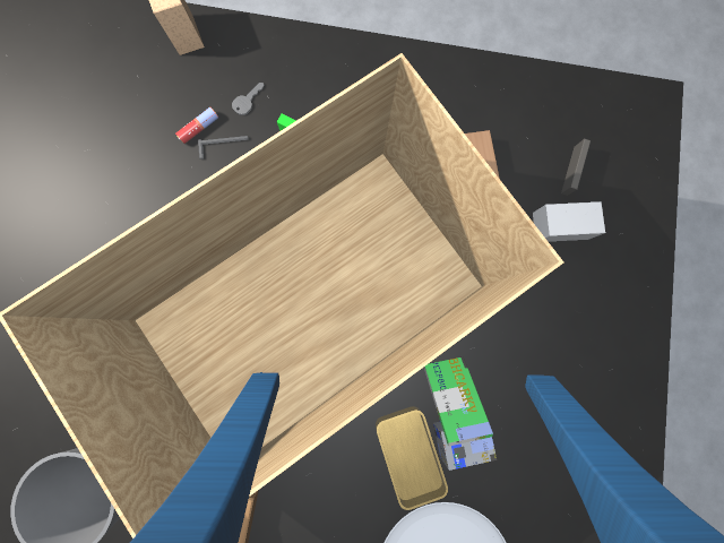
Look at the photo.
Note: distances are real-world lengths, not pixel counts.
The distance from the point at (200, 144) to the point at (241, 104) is 66 mm.
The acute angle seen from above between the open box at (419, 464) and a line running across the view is 72 degrees.
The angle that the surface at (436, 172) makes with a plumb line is 0 degrees.
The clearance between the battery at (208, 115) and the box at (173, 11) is 80 mm.
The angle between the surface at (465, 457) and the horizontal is 0 degrees.
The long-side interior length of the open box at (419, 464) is 85 mm.
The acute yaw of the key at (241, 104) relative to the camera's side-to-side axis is 50 degrees.
